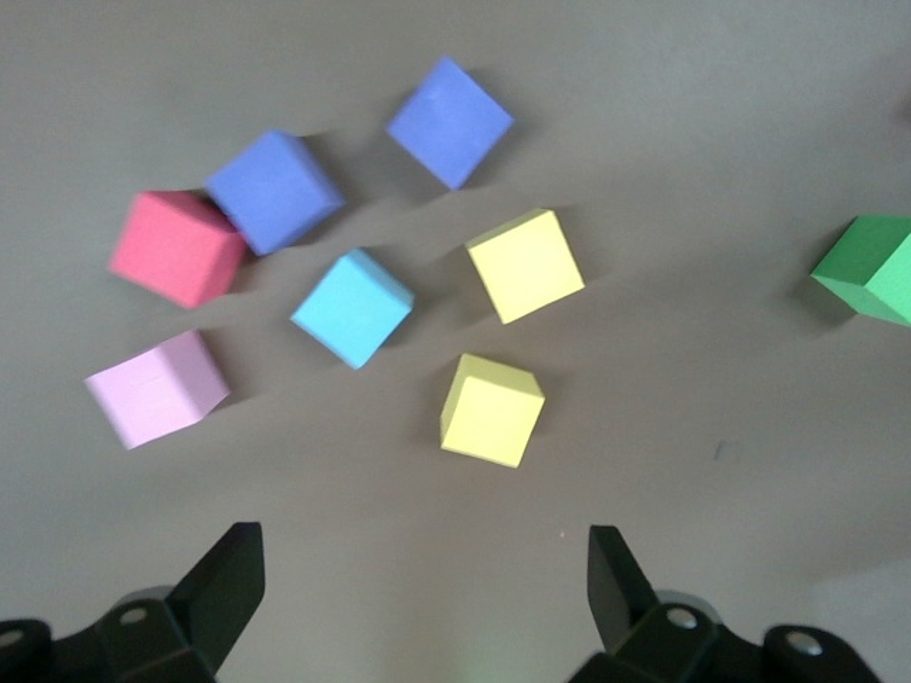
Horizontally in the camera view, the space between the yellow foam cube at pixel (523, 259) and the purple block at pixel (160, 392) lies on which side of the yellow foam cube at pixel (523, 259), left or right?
left
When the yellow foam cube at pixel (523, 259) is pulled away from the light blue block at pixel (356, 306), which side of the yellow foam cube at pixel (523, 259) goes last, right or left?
left
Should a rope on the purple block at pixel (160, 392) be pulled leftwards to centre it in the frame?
no
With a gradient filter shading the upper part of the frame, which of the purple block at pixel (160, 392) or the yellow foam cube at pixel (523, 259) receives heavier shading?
the yellow foam cube
